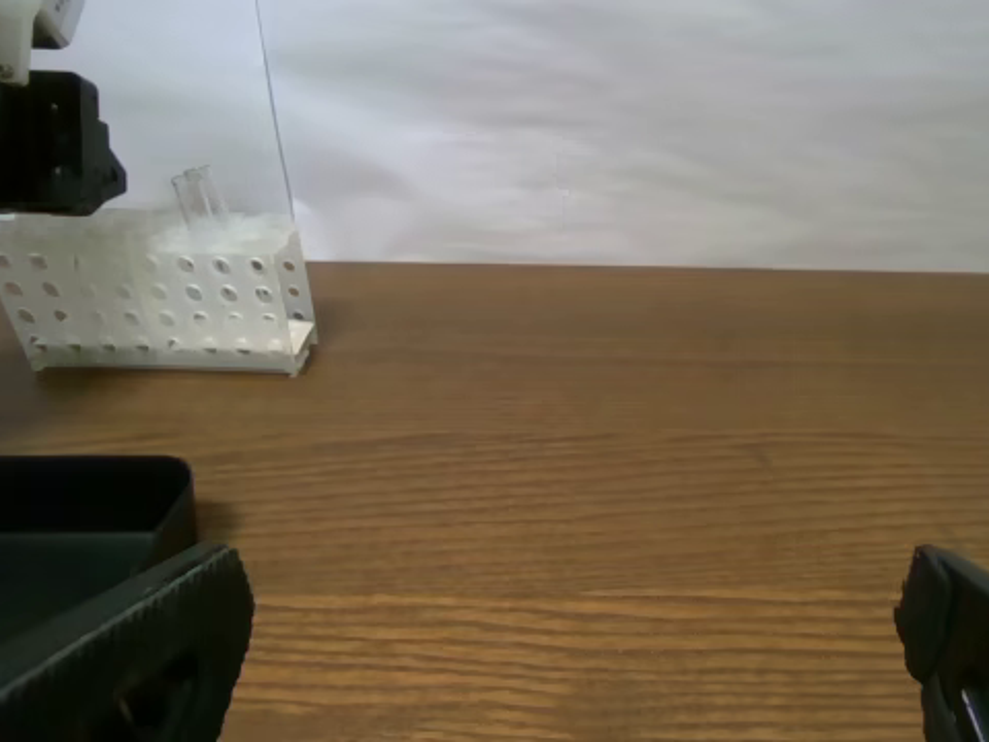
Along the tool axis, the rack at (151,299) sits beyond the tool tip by 0.324 m.
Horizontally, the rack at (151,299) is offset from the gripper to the left.
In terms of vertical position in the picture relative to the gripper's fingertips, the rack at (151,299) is further up.
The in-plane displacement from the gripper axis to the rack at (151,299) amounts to 0.276 m to the left and 0.086 m down.
